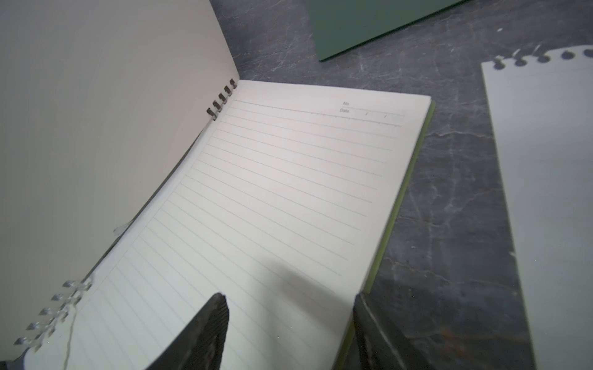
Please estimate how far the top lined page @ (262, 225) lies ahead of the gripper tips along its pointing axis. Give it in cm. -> Around 4.9 centimeters.
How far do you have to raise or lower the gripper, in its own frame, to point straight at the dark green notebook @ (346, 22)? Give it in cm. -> Up by 12.8 centimeters.
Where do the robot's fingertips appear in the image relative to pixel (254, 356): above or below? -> Above.
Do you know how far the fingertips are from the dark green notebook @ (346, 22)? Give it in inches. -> Around 8.7 inches.
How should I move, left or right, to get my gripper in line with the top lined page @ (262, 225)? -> Left.
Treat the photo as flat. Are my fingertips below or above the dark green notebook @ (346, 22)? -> Below.
